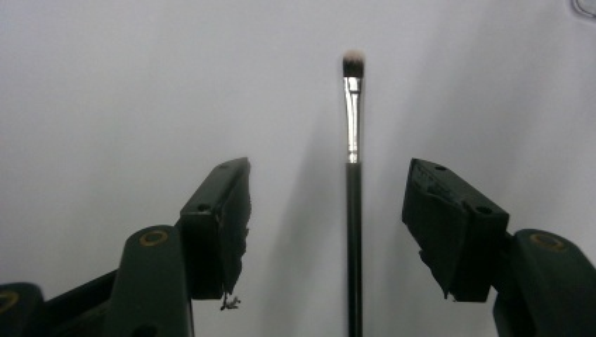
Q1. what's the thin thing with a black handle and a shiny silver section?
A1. a makeup brush

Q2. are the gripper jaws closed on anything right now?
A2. no, they're open

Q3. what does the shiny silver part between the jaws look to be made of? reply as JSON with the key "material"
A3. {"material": "metal"}

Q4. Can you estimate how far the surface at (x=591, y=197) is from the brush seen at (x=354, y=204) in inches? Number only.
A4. 4.7

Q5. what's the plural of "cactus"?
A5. cacti or cactuses

